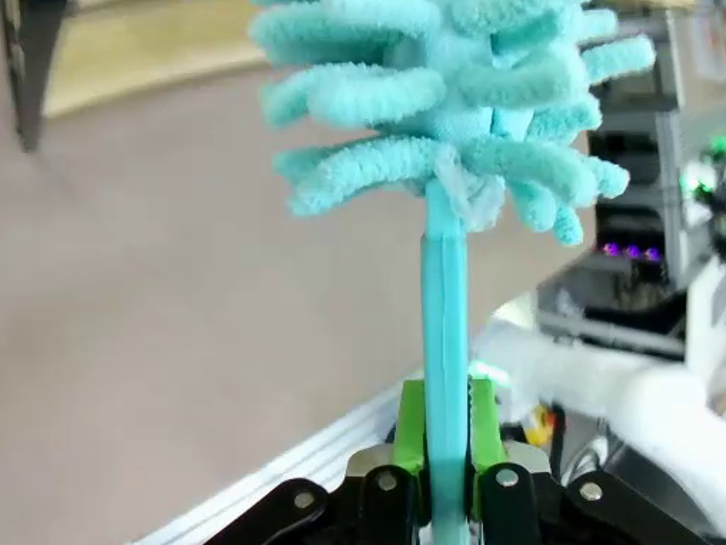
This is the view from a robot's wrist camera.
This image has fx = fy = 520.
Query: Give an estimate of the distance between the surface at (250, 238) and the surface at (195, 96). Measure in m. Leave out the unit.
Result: 0.142
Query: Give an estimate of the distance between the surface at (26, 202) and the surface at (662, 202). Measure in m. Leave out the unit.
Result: 1.748
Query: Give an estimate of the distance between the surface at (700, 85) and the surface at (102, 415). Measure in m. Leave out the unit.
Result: 1.819
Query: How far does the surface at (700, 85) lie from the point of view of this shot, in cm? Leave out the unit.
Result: 138.1
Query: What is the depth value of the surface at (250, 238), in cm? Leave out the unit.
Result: 48.4
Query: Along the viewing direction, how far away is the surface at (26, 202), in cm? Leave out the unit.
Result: 35.4
